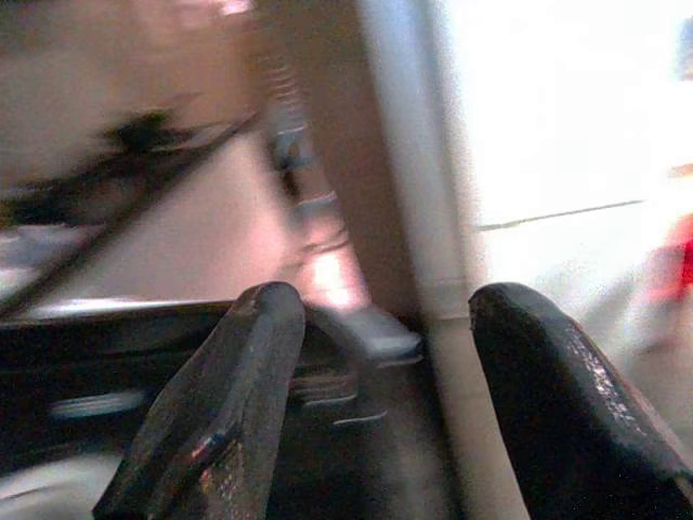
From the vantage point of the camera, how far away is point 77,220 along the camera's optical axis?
95.8cm

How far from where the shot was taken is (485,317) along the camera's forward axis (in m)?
0.091

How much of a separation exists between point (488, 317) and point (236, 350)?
50 mm

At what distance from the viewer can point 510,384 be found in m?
0.080

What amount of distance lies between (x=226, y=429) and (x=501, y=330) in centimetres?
5.3

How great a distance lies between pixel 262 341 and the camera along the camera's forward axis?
0.238 ft

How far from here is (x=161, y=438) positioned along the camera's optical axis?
0.189 feet

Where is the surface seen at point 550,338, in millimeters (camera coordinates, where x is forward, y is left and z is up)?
(71, -32, -13)

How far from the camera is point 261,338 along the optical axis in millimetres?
73

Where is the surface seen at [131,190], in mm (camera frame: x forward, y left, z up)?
(957, 476, 150)

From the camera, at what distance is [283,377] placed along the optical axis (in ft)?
0.265

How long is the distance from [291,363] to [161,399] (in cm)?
2.9

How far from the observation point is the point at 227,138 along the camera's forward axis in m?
0.925

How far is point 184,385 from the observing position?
6.5cm

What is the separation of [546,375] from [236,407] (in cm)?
4.7

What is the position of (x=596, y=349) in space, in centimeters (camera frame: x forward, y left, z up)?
(7.0, -3.9, -1.4)

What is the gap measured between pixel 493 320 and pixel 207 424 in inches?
2.23
